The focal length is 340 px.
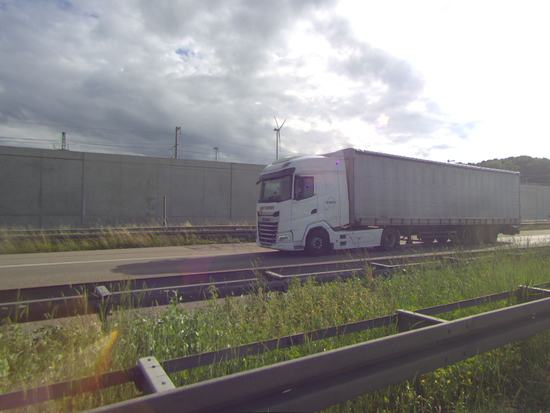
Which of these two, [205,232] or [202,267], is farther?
[205,232]

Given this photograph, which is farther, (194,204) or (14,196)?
(194,204)

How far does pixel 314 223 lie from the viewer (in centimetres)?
1287

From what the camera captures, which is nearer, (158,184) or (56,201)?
(56,201)

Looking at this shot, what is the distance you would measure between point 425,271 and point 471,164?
15969 millimetres

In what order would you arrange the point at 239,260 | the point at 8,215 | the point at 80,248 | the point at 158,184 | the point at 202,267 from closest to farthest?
the point at 202,267 → the point at 239,260 → the point at 80,248 → the point at 8,215 → the point at 158,184

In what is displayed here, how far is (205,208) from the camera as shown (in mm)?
25213

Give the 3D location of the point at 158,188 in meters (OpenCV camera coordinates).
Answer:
(-8.11, -1.21, 23.49)

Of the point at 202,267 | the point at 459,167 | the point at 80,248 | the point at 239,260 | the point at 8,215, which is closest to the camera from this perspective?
the point at 202,267

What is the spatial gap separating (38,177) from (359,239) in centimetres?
1875

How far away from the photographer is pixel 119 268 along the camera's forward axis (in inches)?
357

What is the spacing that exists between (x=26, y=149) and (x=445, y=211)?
23.4 metres

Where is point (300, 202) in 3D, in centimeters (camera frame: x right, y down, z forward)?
(100, -13, 1355)

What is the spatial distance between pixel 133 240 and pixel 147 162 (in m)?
7.99

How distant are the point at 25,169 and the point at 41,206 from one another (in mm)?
2182

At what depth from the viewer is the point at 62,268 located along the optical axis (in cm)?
919

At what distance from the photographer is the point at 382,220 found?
14.4 metres

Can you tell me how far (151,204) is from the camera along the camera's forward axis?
2323cm

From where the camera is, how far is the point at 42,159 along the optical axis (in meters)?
20.1

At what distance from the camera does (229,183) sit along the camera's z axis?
26.2 metres

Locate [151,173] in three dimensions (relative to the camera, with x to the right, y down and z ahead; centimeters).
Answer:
(-849, -214, 2327)

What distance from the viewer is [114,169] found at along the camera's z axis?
2211 cm

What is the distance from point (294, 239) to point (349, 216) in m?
2.36
